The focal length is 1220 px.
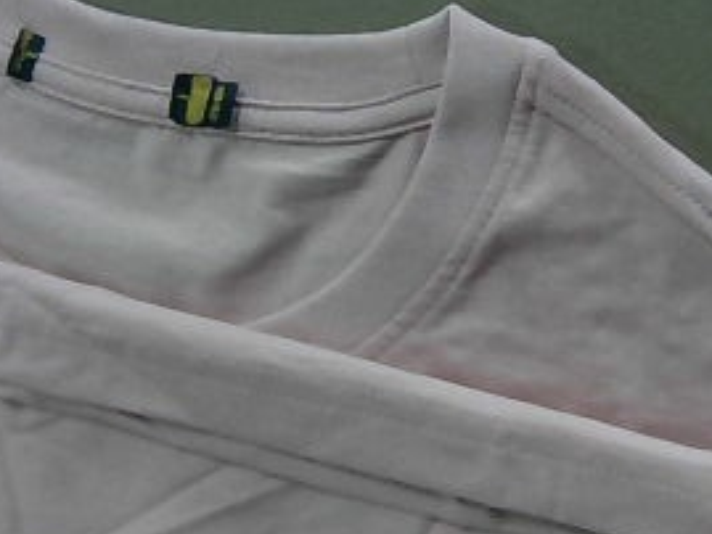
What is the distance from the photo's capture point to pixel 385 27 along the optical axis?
279 millimetres

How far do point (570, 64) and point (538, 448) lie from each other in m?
0.09

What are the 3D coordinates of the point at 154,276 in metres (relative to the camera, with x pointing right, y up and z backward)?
(-0.048, -0.002, -0.301)

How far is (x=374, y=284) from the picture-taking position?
0.28m

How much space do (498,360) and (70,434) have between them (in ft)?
0.36

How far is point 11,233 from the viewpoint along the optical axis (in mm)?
314

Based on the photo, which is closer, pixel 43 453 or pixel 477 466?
pixel 477 466

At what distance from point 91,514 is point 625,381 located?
0.449ft

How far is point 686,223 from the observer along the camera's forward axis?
0.846 feet

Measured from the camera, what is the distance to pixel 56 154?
30.9cm

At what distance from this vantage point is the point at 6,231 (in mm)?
314

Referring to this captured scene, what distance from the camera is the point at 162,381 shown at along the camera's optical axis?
0.991ft

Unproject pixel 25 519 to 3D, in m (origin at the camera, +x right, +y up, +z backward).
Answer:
(-0.083, -0.063, -0.317)

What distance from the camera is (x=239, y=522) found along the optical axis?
0.30m

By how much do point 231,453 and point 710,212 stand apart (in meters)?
0.13

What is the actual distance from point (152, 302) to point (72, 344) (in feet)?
0.08

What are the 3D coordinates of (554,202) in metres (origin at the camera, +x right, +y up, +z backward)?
(0.044, 0.014, -0.268)

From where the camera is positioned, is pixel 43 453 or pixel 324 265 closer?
pixel 324 265

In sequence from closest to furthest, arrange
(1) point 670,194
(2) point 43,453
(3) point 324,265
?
(1) point 670,194 < (3) point 324,265 < (2) point 43,453

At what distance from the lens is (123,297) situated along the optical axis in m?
0.30

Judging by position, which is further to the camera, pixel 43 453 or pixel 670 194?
pixel 43 453

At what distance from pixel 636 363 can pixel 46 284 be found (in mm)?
147

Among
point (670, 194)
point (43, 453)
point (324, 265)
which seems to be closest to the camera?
point (670, 194)
